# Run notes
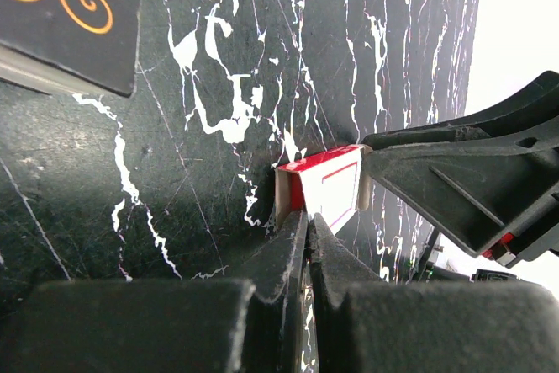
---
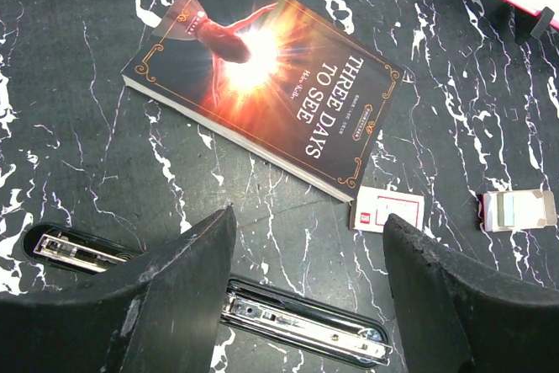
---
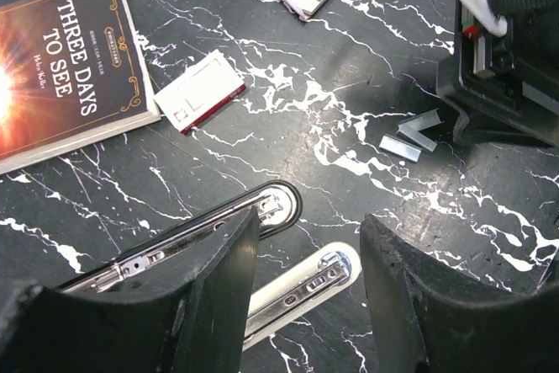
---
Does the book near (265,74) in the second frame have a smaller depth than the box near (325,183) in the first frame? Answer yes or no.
no

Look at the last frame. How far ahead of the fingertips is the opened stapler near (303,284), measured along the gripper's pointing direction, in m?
0.037 m

